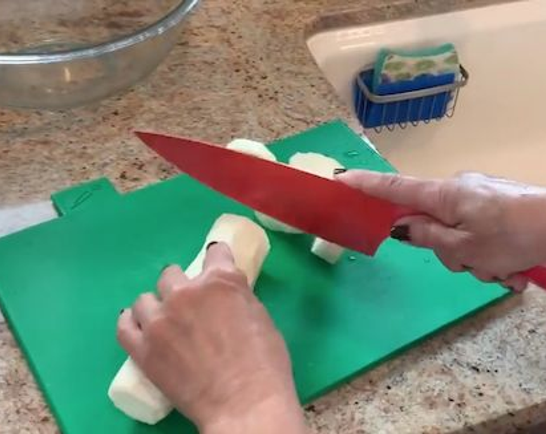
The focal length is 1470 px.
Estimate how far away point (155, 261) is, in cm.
111.7
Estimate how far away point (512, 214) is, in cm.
103.9
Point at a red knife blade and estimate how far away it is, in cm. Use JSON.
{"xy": [284, 193], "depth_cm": 108.6}
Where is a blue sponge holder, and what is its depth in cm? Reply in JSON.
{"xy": [406, 99], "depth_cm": 140.8}
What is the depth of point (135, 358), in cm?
100.9
